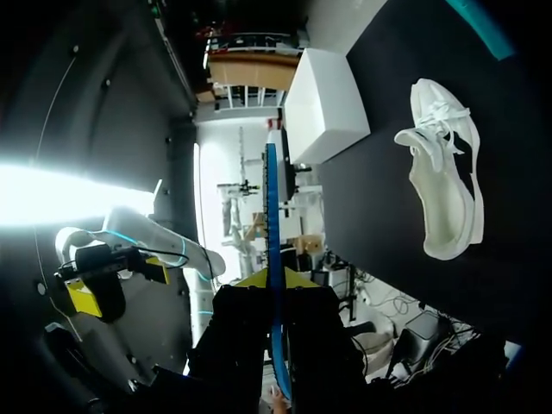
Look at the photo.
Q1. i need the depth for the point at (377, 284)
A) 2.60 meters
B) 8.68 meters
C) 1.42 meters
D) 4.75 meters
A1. C) 1.42 meters

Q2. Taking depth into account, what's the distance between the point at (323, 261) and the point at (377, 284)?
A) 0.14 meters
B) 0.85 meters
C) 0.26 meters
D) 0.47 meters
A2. B) 0.85 meters

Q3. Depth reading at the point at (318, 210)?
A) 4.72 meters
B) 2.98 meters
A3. B) 2.98 meters

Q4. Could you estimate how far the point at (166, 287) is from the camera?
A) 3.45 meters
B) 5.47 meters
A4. A) 3.45 meters

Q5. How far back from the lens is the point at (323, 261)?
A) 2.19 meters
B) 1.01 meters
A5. A) 2.19 meters

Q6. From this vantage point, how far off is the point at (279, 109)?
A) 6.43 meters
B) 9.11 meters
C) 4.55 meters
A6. C) 4.55 meters

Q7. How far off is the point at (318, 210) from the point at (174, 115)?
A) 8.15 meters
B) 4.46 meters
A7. B) 4.46 meters

